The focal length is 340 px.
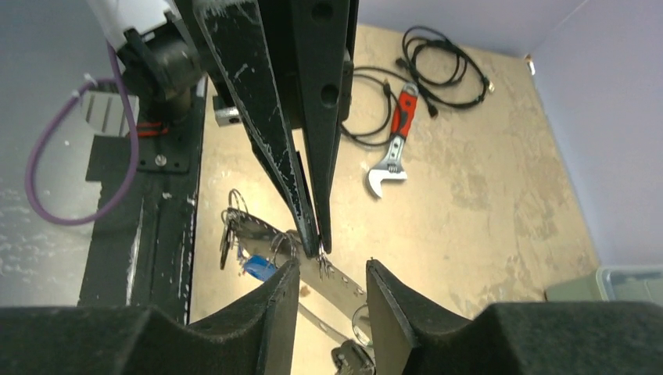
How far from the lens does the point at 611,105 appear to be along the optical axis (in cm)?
65.6

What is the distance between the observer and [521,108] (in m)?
0.740

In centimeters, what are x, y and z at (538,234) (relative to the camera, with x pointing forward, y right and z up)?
(61.3, 36.5, -7.8)

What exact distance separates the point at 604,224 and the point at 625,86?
0.265 meters

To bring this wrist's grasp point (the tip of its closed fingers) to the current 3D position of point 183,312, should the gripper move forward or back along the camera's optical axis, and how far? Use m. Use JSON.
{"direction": "forward", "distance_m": 0.246}

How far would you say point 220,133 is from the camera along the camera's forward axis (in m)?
0.497

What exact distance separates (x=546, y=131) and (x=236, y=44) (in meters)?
0.792

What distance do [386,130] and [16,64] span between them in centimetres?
53.1

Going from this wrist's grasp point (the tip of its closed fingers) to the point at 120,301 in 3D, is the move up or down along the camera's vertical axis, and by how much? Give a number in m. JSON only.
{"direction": "down", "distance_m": 0.096}

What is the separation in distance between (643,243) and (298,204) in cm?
71.2

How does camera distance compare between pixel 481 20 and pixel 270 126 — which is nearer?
pixel 270 126

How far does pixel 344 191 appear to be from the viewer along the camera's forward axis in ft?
1.717

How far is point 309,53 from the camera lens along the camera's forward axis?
12.9cm

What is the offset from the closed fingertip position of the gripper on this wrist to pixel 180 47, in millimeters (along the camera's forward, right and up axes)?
(217, -169, 183)

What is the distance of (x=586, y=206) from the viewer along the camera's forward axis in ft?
2.226

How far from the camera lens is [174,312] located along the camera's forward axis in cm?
39.1

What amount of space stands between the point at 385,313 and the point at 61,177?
1.551ft

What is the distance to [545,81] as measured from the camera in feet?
2.603

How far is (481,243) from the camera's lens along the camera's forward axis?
0.566m

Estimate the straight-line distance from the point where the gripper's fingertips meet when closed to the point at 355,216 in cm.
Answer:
36.5

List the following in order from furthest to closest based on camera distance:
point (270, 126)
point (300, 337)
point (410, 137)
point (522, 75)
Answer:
point (522, 75) > point (410, 137) > point (300, 337) > point (270, 126)

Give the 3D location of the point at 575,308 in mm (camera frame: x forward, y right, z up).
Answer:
(34, 24, -12)

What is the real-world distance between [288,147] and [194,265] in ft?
1.090

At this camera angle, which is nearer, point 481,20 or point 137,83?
point 137,83

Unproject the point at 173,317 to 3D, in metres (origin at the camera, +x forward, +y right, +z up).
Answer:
(0.390, -0.190, -0.145)

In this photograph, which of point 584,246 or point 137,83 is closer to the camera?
point 137,83

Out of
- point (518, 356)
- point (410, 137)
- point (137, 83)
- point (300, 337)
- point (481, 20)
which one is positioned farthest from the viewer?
point (481, 20)
